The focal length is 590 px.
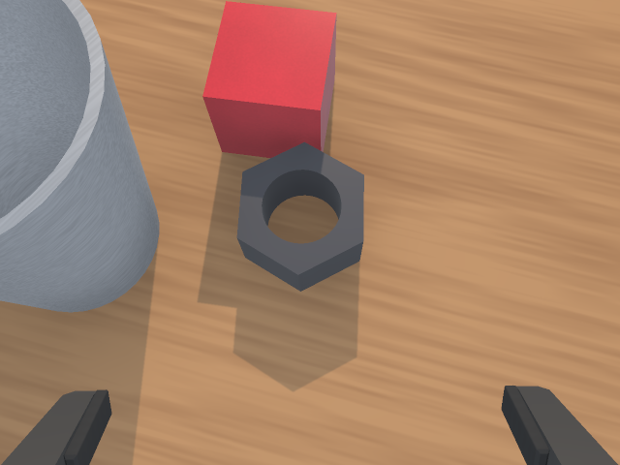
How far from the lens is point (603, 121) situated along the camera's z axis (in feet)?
0.70

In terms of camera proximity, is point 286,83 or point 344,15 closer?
point 286,83

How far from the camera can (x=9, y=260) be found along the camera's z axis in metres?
0.12

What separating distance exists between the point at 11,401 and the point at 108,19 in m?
0.15

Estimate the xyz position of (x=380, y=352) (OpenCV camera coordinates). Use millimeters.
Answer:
(22, 38, 188)

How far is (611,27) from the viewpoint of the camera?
228 millimetres

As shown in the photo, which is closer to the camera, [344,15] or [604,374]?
[604,374]

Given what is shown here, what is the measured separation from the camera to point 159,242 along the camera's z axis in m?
0.20

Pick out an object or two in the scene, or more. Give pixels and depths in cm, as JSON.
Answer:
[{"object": "cup", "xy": [95, 183], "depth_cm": 13.0}, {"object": "block", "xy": [271, 78], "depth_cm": 18.2}, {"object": "nut", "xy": [289, 183], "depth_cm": 19.6}]

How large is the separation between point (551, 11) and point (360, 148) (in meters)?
0.10

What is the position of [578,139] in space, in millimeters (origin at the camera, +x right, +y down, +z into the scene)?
(96, -33, 212)

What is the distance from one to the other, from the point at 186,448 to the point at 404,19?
0.17 metres

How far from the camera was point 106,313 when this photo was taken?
19.5cm

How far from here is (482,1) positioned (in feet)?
0.77

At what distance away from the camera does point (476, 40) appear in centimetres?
22.8

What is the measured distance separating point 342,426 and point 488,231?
8.1cm

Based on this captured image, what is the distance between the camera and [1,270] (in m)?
0.13
